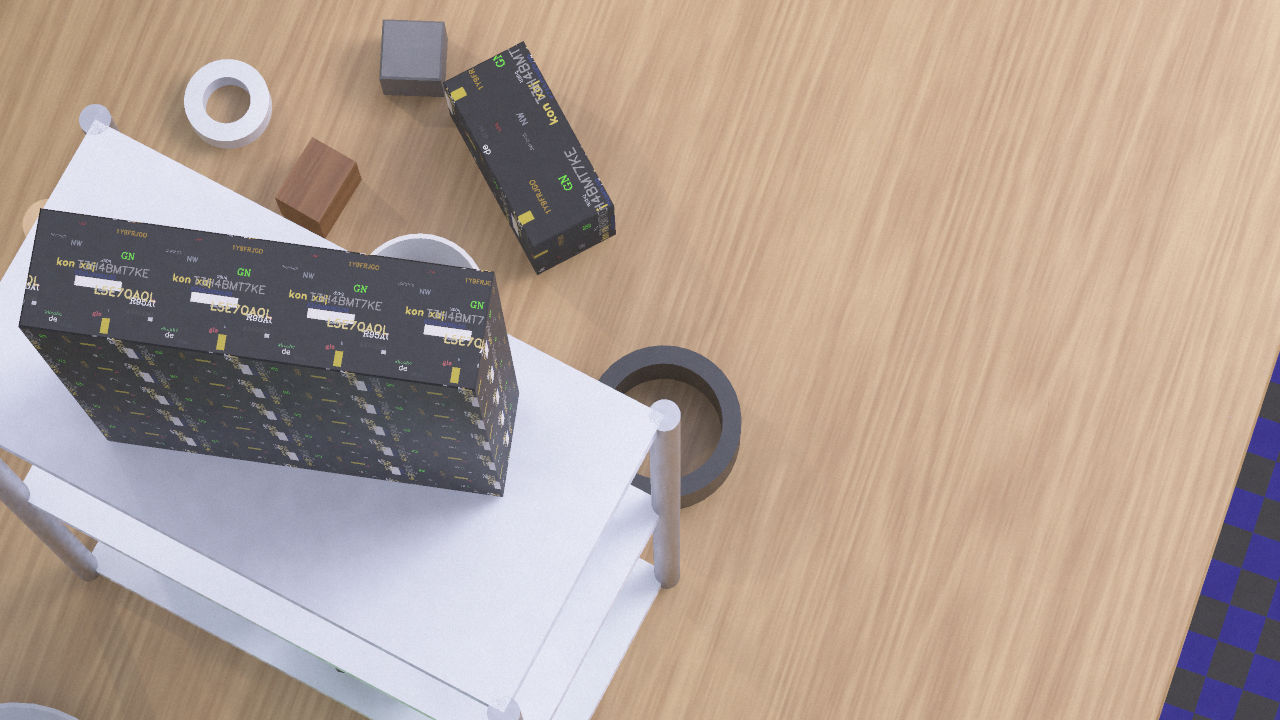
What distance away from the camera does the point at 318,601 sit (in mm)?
1884

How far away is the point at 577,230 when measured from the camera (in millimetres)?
2408

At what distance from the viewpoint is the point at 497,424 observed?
5.866 feet

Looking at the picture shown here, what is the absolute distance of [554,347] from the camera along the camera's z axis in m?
2.456

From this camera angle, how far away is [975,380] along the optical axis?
2448 millimetres

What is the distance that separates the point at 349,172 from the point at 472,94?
9.8cm

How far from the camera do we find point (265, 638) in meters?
2.401

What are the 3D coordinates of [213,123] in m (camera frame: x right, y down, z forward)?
(-0.282, -0.157, 2.471)

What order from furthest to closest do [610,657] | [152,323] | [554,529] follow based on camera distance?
[610,657], [554,529], [152,323]

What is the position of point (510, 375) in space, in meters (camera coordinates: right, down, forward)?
(-0.063, 0.008, 1.827)

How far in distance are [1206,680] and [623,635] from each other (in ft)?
2.725

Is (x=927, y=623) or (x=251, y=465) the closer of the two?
(x=251, y=465)

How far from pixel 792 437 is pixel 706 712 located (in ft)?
0.620

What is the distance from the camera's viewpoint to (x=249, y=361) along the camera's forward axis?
1643 mm

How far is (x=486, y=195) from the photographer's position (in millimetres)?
2478

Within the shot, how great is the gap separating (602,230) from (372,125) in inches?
6.93

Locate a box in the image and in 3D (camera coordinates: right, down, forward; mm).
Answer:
(276, 350), at (-160, -4, 1638)

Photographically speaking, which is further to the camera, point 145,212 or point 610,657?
point 610,657
